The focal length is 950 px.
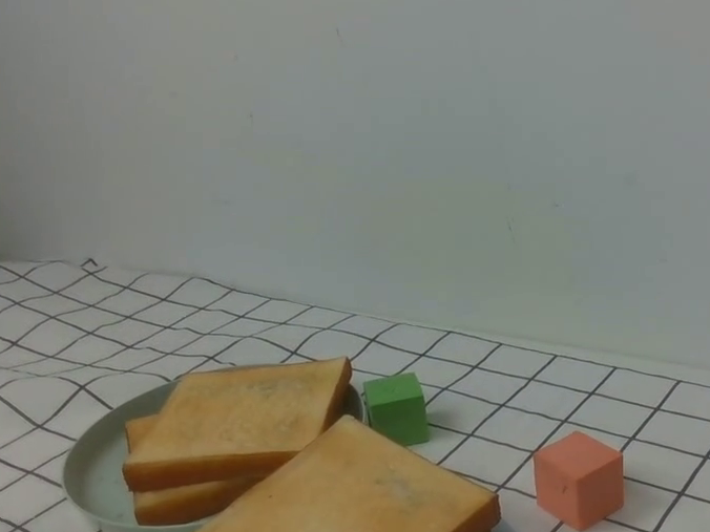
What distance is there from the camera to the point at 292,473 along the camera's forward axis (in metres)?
0.504

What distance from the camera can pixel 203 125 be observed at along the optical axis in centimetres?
84.2

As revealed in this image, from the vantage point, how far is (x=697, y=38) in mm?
564

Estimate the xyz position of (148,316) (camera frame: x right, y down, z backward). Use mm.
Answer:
(-179, 45, -866)

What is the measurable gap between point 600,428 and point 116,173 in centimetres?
54.4

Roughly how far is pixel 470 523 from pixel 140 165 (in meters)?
0.568

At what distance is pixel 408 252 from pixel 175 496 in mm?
281

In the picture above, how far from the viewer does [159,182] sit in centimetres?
90.4

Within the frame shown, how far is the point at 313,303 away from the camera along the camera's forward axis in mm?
845

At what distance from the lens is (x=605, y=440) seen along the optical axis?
577 millimetres

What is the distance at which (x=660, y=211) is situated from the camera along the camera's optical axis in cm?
61.9

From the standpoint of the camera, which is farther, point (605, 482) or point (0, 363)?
point (0, 363)

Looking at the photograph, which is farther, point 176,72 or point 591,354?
point 176,72

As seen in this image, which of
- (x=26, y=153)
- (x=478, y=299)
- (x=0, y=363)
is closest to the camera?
(x=478, y=299)

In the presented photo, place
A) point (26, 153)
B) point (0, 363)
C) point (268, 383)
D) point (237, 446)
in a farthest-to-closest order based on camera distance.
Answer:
point (26, 153) → point (0, 363) → point (268, 383) → point (237, 446)

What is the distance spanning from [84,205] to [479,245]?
44.4cm

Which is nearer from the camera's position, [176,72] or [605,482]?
[605,482]

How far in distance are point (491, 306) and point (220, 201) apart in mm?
275

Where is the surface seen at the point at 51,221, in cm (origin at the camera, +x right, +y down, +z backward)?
(-30.4, -4.4, -102.0)

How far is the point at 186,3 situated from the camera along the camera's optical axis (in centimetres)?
80.0

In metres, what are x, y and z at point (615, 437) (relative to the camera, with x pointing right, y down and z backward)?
(0.162, 0.107, -0.578)

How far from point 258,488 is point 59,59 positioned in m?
0.558

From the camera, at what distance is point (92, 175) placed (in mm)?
955
